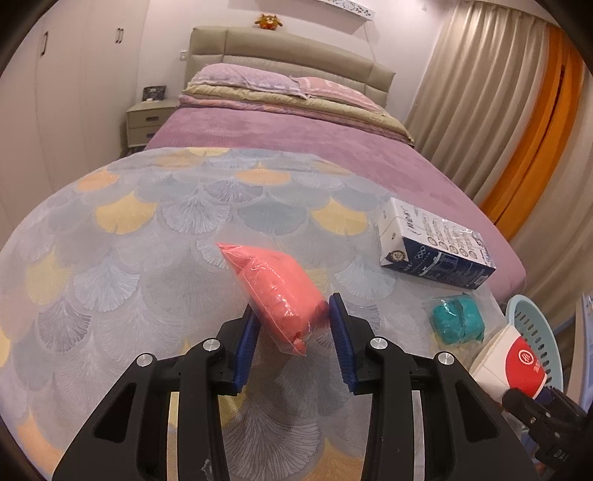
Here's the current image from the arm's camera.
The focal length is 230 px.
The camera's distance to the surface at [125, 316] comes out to 11.1 cm.
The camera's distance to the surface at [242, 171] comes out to 24.2 cm.
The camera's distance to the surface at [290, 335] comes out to 9.1 cm.
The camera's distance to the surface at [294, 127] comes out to 103.9 cm.
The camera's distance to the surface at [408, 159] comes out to 119.7 cm.
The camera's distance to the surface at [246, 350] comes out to 7.9 cm.
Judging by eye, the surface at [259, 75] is 113.2 cm from the camera.
